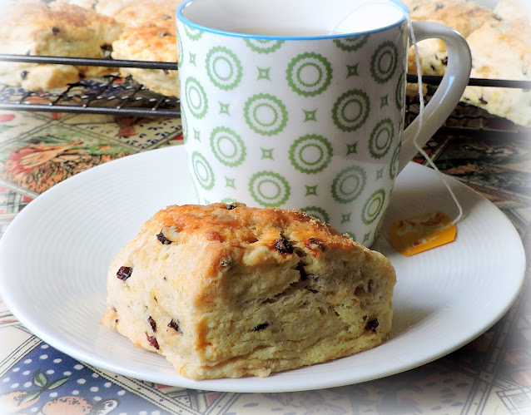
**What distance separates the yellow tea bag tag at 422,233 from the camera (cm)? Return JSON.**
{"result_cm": 36.8}

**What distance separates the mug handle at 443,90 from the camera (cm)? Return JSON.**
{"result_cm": 37.6}

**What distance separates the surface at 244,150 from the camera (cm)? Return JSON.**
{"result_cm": 33.9}

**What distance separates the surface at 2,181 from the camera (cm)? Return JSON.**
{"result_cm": 46.0}

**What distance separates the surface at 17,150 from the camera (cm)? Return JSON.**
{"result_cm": 49.7}

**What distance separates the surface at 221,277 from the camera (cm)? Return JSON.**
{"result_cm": 28.4}

